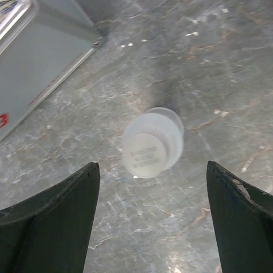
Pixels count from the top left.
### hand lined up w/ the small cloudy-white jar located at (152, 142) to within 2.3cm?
Yes.

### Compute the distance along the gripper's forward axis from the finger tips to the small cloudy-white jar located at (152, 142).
11mm.

